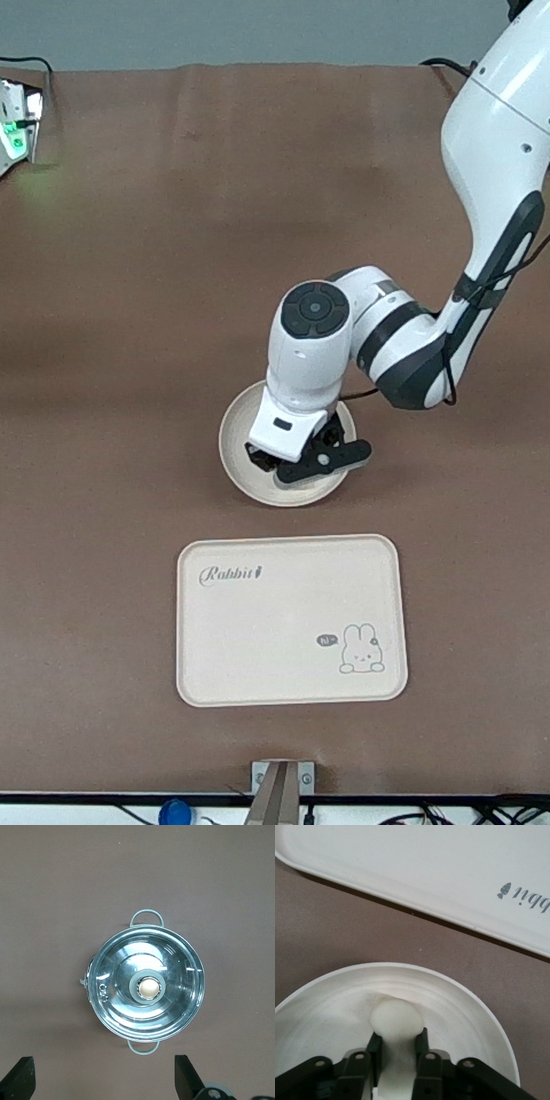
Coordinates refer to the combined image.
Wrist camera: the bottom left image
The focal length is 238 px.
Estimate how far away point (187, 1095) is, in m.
0.12
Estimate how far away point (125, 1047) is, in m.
0.63
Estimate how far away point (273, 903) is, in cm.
60.7
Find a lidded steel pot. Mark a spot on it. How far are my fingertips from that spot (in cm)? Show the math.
Where the fingertips would meet: pixel (105, 1059), depth: about 16.4 cm
Lidded steel pot: pixel (146, 989), depth: about 43.6 cm
Ahead = object depth - fingertip depth = 43.6 - 16.4 = 27.2 cm
Right of the fingertips: about 5.9 cm
Down from the fingertips: about -3.0 cm
Distance = sqrt(ahead^2 + right^2 + down^2) = sqrt(27.2^2 + 5.9^2 + (-3.0)^2) = 28.0 cm
